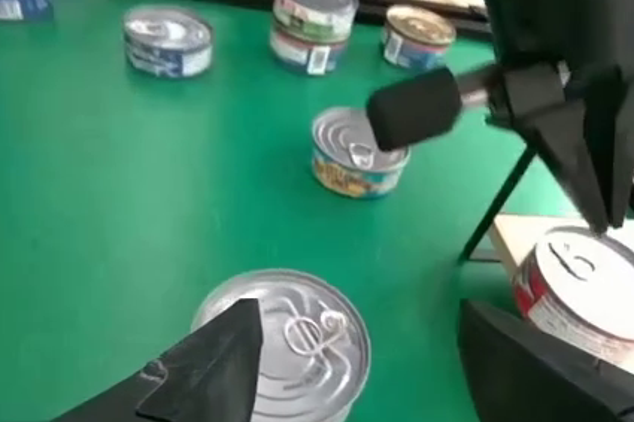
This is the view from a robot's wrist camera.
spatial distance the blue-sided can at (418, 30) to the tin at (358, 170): 276 millimetres.
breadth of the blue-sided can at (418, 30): 79 millimetres.
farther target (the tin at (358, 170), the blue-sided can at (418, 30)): The blue-sided can.
